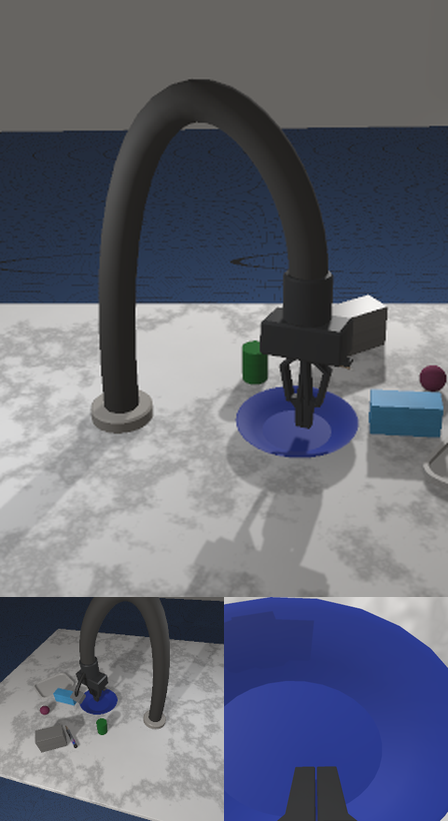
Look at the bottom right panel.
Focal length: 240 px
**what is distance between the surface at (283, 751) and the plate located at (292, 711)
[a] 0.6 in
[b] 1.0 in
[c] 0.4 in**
b

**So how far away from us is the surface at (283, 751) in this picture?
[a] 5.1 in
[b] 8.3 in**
a

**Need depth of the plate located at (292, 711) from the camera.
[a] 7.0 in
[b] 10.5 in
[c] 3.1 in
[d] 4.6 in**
d

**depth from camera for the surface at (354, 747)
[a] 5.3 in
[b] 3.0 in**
a

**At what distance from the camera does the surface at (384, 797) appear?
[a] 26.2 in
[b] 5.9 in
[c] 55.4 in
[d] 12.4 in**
b

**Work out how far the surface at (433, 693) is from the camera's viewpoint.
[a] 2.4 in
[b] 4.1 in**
b

